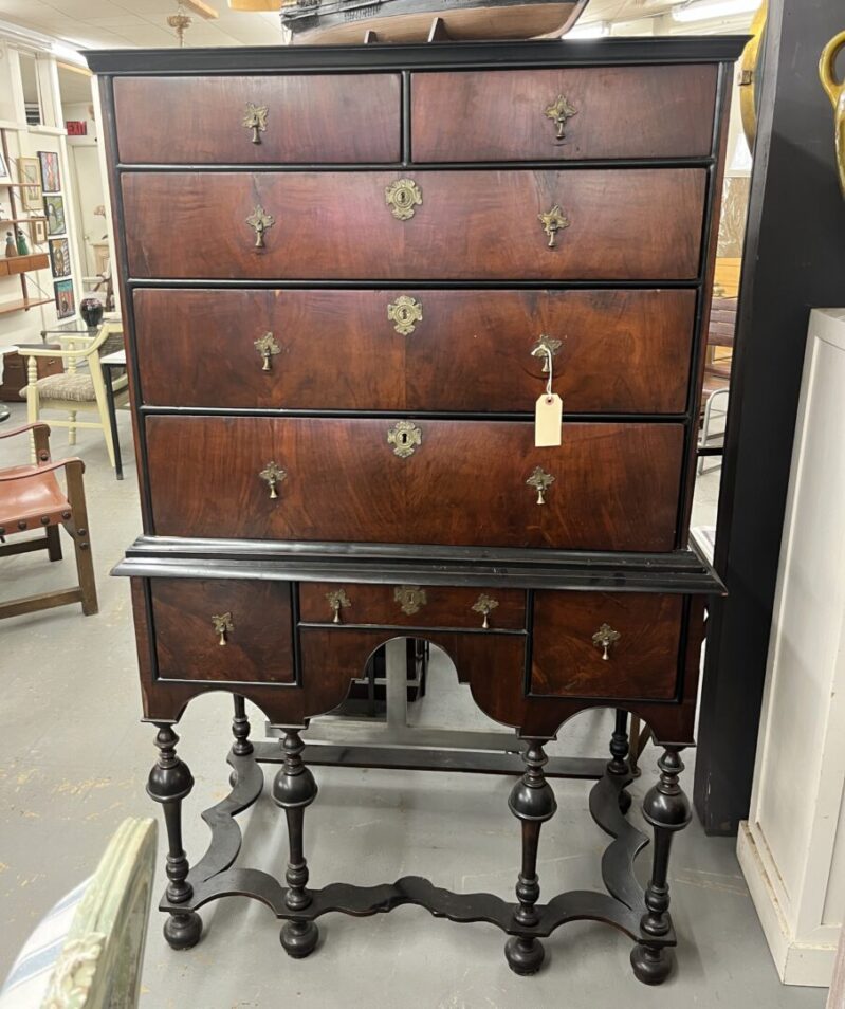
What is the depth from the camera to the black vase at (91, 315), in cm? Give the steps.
Edge pixels: (92, 297), (92, 330)
Physical size parallel to the image plane ≈ 19.9 cm
Size in the image = 330 − 297 = 33 px
Focal length ≈ 890 px
Depth = focal length × physical size / size in the image = 890 × 19.9 / 33 = 536.7 cm
